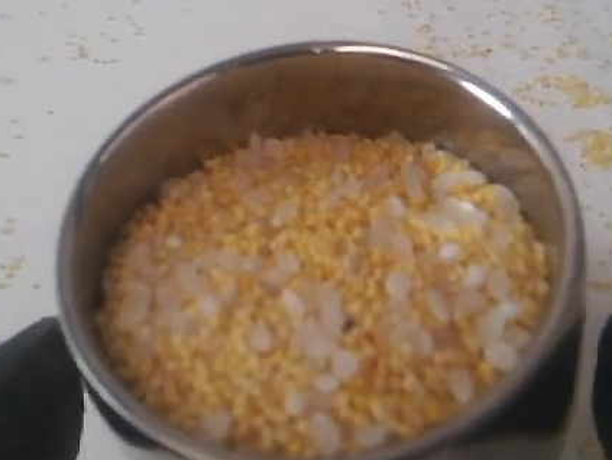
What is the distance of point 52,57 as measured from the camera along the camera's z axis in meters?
0.233

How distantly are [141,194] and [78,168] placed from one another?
0.097 meters

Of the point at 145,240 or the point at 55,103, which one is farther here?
the point at 55,103

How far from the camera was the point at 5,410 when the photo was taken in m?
0.096

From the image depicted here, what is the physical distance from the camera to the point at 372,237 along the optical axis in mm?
101

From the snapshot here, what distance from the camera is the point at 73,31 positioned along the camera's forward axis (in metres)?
0.241

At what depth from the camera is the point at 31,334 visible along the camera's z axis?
0.362ft

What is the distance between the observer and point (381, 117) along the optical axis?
115 millimetres

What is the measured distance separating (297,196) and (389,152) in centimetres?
1.7

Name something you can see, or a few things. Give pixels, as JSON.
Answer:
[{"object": "grains", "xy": [324, 281]}]

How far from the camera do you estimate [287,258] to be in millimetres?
99

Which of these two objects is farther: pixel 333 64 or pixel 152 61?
pixel 152 61

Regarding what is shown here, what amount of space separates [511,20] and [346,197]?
0.145m

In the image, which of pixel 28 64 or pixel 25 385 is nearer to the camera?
pixel 25 385

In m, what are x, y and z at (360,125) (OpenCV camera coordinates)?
(0.009, -0.017, 0.117)

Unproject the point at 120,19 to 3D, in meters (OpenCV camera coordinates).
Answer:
(-0.063, -0.072, 0.242)

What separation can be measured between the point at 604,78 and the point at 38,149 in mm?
165

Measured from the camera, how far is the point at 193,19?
239mm
